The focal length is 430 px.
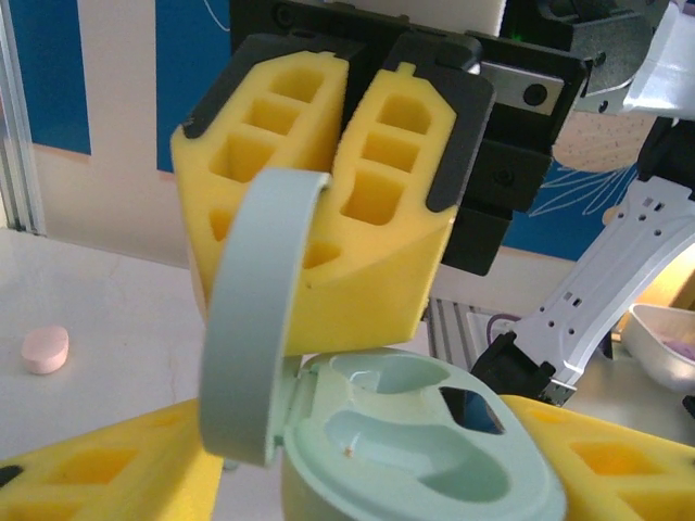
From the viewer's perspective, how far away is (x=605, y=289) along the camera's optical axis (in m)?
0.370

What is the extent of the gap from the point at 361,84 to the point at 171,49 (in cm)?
61.8

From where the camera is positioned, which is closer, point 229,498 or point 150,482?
point 150,482

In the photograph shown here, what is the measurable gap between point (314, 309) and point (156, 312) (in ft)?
1.902

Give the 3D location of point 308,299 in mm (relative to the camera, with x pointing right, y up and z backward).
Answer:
(-6, -6, -67)

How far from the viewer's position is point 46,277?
23.67 inches

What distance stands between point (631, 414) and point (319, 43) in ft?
2.240

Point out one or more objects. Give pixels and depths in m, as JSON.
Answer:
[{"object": "pale grey table", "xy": [119, 293], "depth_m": 0.601}]

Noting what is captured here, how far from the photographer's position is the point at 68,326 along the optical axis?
52.9cm

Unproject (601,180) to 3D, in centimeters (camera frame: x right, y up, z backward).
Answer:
(38.1, 11.9, -63.9)

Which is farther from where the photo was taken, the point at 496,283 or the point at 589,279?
the point at 496,283

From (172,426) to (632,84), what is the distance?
27.2cm

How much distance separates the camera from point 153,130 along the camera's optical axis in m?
0.667

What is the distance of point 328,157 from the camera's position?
0.099m

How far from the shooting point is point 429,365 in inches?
3.35

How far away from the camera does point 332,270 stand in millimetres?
67

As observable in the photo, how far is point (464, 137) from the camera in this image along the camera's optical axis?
0.081 m

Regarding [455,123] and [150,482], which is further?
[455,123]
